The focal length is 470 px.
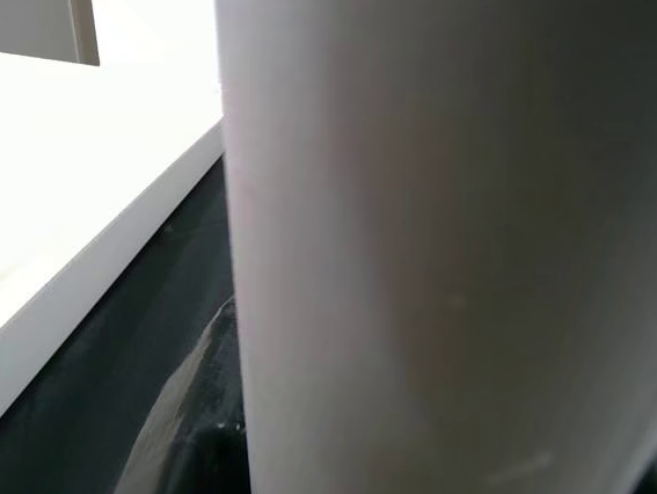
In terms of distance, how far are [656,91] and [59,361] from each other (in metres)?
0.205

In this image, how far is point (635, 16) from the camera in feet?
0.129

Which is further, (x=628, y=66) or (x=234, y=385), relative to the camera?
(x=234, y=385)

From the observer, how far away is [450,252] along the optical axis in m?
0.049

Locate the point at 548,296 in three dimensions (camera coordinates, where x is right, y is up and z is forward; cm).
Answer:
(2.3, -0.5, 4.9)

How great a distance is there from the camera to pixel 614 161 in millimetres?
44

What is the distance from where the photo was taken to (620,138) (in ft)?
0.140

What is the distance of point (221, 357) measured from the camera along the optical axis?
7.1 cm

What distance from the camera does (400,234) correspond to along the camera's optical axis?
1.96 inches

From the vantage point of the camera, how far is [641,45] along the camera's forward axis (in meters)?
0.040

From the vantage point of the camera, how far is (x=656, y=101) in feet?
0.137

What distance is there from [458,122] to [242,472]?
5.2 cm

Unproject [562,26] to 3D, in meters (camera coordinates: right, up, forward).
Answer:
(0.020, 0.019, 0.040)

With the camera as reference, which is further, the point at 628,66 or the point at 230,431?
the point at 230,431

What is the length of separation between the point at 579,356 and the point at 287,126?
4.0 cm

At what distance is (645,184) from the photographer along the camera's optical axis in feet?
0.146

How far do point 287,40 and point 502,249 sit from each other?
3.1cm

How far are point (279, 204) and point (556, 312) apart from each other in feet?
0.105

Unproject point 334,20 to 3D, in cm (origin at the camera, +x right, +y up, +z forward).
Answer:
(0.1, 2.2, 4.5)

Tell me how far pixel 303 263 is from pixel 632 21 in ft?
0.128
